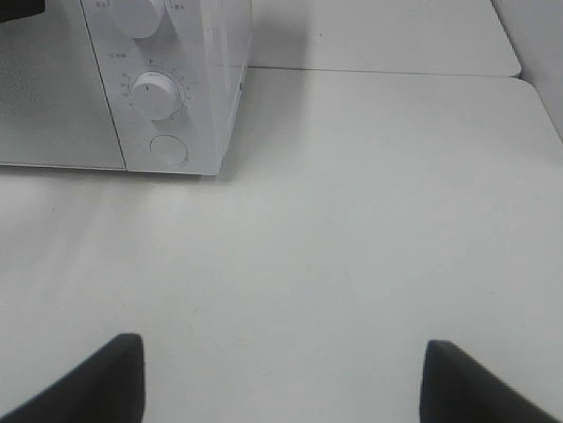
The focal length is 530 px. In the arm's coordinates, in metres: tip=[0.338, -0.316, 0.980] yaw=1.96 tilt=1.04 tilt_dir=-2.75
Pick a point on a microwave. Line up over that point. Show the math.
Microwave: pixel (55, 118)
Spot straight below the gripper: below the picture
Gap right in the picture ≈ -0.203 m
Gap up in the picture ≈ 0.341 m
Picture right, in the arm's axes = (cos(yaw), sin(yaw)) = (cos(1.96), sin(1.96)) = (-0.379, 0.925)
Picture up, in the arm's axes = (-sin(yaw), cos(yaw)) = (-0.925, -0.379)
Move = gap right × picture right + gap up × picture up = -0.203 × (-0.379, 0.925) + 0.341 × (-0.925, -0.379) = (-0.238, -0.317) m
New position = tip + move = (0.338, -0.316) + (-0.238, -0.317) = (0.100, -0.633) m
Distance to move = √((-0.238)² + (-0.317)²) = 0.396 m
Lined up to begin with (within 0.02 m)? 0.396 ≥ 0.02, so no
